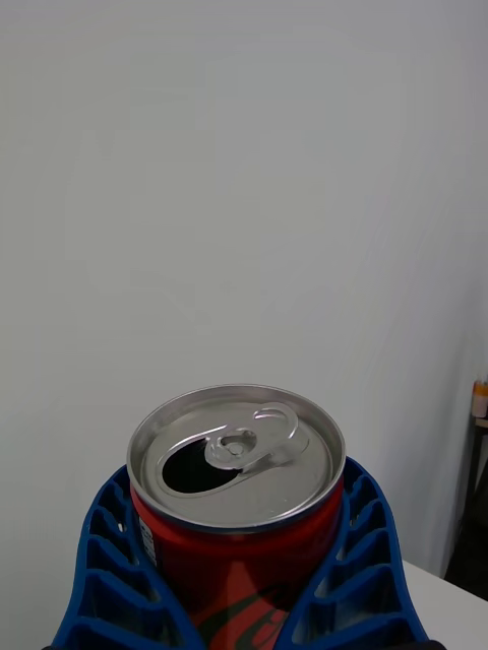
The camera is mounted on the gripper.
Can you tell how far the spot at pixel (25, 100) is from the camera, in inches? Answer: 10.2 in.
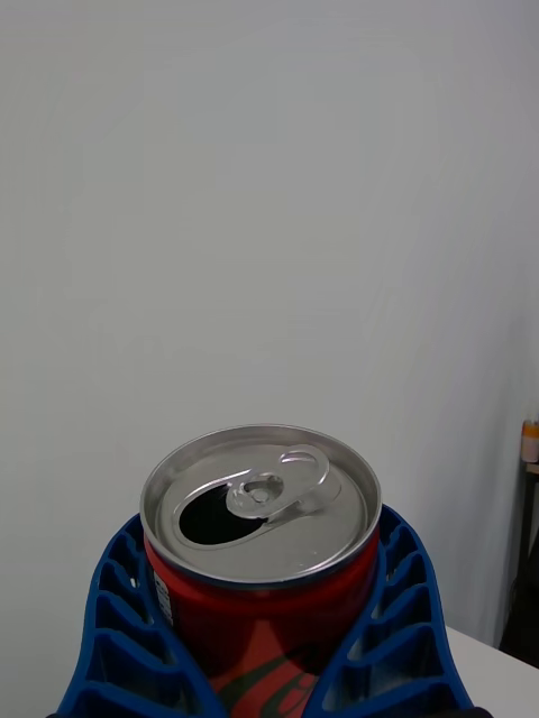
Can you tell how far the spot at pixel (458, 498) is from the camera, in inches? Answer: 33.8 in.
